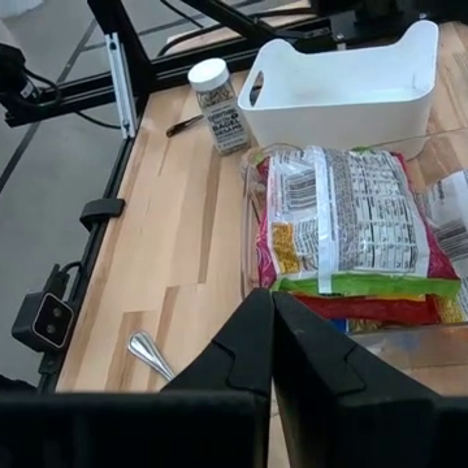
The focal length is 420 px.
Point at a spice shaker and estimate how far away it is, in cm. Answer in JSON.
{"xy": [208, 76], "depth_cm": 43.6}
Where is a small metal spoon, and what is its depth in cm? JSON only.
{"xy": [142, 346], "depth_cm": 39.7}
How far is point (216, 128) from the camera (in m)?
0.478
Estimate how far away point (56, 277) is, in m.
0.444
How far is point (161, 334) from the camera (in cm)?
40.3
